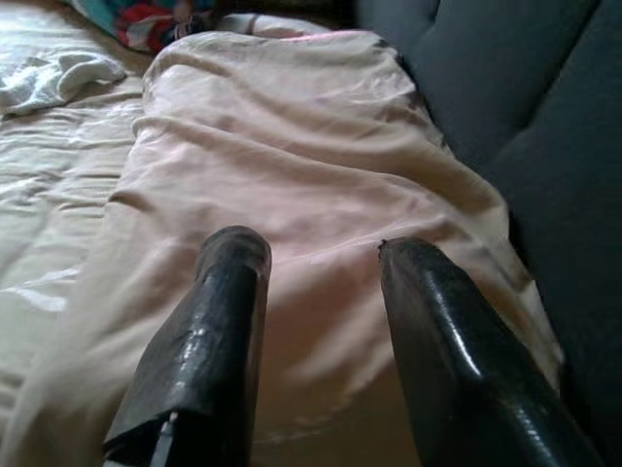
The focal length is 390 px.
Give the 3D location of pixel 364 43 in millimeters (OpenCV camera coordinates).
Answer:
(83, -273, 568)

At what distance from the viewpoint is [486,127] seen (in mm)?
375

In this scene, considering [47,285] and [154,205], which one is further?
[47,285]

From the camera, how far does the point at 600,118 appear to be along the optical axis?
9.82 inches

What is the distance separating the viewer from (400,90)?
47.8 centimetres

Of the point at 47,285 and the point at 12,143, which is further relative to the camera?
the point at 12,143

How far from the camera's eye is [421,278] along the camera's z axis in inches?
2.96

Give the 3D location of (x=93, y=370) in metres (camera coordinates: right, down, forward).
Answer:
(-0.134, 0.088, 0.243)

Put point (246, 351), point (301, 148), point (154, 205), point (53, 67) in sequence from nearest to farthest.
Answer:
point (246, 351)
point (154, 205)
point (301, 148)
point (53, 67)

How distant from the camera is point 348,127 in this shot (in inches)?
15.91

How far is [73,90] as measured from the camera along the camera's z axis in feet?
2.212

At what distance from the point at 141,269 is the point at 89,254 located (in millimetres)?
65

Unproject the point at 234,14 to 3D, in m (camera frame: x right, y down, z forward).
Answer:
(-0.157, -0.460, 0.827)

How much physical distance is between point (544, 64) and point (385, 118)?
0.163m

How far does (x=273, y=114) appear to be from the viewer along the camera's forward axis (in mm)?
440

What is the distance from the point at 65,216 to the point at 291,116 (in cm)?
31.0

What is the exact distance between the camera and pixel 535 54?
1.026 feet

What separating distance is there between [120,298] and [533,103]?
1.164 ft

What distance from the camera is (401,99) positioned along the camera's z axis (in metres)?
0.452

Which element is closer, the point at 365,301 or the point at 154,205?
the point at 365,301

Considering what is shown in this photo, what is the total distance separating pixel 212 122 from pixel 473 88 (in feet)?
0.913

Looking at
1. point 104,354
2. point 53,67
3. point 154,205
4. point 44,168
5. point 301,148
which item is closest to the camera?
point 104,354

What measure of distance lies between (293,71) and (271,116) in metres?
0.123
